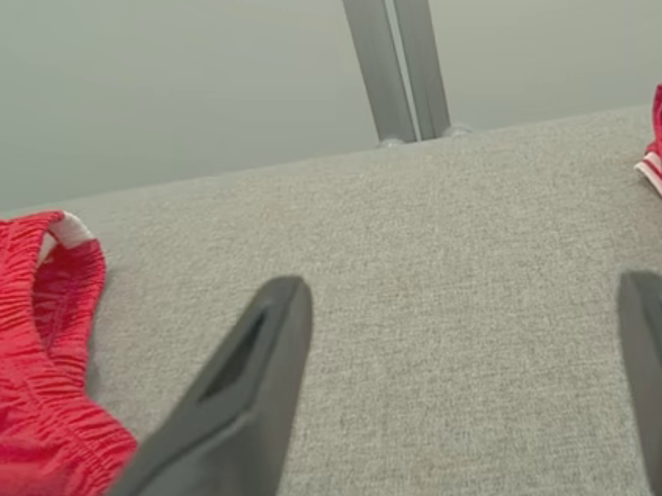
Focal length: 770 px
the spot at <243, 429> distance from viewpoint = 8.5 centimetres
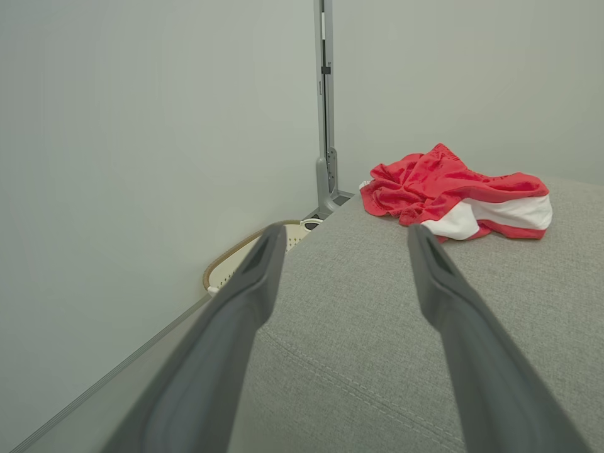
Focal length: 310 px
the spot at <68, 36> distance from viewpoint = 39.4 centimetres
